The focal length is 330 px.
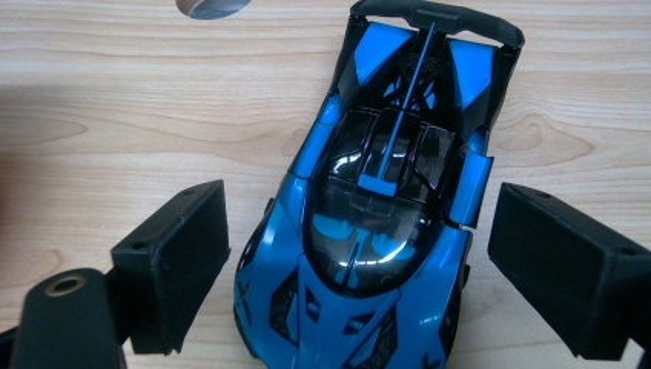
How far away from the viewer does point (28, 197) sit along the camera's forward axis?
0.482 ft

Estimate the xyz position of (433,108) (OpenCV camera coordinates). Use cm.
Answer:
(3.8, -2.7, 11.8)

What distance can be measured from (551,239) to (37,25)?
27.8cm

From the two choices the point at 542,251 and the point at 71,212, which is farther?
the point at 71,212

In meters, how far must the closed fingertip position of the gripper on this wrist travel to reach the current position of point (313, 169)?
0.017

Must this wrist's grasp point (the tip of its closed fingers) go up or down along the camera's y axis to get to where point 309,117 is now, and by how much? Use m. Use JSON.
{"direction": "up", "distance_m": 0.037}

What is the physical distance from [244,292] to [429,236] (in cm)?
5.8

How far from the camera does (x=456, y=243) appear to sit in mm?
101

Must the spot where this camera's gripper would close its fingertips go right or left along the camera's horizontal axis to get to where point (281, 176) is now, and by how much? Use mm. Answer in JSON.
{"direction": "left", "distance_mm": 27}

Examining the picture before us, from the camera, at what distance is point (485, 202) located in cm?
13.2

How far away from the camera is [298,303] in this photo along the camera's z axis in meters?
0.099

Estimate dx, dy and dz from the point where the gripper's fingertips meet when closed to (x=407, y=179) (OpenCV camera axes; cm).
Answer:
(1.7, -0.8, -0.8)

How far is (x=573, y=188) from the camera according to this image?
13.2 cm

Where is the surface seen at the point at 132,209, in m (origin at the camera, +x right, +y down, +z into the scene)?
(-0.081, 0.011, 0.140)

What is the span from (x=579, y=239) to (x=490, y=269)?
2.32 inches

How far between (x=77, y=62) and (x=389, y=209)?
0.191 metres

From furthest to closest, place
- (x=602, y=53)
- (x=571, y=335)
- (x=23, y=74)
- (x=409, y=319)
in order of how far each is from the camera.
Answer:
(x=23, y=74) → (x=602, y=53) → (x=409, y=319) → (x=571, y=335)

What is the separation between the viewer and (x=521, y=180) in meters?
0.134

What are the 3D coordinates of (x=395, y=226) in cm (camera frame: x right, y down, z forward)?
(2.1, 1.3, 10.1)

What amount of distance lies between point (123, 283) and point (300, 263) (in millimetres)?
50

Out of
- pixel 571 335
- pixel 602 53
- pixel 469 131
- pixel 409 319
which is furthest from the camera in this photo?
pixel 602 53

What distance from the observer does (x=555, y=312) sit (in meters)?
0.072

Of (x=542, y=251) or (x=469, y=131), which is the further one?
(x=469, y=131)

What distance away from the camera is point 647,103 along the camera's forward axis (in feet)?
0.480

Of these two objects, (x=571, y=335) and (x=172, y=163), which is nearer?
(x=571, y=335)

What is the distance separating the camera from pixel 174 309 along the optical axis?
6.7 centimetres
